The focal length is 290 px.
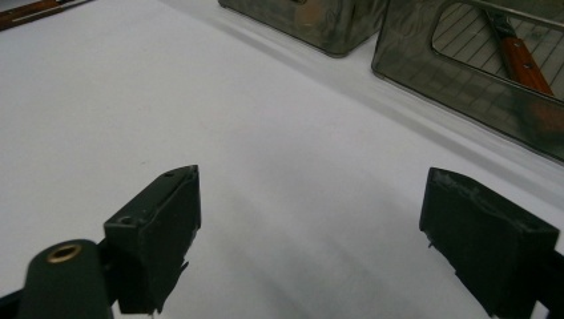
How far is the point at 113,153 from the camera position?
0.553 ft

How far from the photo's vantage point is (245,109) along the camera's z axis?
18.7 centimetres

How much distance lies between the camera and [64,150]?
0.171 m

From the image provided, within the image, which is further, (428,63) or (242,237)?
(428,63)

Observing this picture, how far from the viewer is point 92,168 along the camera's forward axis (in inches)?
6.38

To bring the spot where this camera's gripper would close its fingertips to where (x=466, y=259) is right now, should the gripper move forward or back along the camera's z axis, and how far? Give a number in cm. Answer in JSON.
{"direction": "back", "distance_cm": 3.6}

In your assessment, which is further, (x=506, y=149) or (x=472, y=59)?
(x=472, y=59)

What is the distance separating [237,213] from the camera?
141mm

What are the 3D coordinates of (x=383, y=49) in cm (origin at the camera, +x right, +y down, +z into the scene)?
(6.7, -7.2, 18.9)

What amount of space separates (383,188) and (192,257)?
0.098 meters

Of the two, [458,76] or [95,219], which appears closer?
[95,219]

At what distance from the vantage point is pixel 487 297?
70 mm

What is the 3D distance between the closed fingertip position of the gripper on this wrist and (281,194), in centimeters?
3.8

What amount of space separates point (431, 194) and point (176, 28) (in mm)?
252

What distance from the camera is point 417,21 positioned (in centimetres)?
16.4

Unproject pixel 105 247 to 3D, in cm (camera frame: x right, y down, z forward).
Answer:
(-3.8, 1.9, 6.3)

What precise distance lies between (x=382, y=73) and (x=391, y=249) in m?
0.124

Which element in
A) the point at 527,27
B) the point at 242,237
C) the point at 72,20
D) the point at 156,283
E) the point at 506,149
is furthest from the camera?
the point at 72,20

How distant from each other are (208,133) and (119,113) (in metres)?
0.066

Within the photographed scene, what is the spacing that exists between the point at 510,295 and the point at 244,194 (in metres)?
0.110

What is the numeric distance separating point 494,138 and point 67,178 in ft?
0.795

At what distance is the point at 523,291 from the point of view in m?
0.065

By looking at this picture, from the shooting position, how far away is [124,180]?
0.156 m

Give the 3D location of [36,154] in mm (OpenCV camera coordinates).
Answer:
(-145, -3, 170)

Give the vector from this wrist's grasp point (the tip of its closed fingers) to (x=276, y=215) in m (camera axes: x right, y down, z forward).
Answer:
(-0.012, 0.021, 0.028)

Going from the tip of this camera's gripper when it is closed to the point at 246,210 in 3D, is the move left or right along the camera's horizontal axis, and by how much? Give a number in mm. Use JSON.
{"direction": "left", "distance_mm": 26}

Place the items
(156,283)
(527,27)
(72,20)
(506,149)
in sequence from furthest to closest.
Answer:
(72,20) → (527,27) → (506,149) → (156,283)
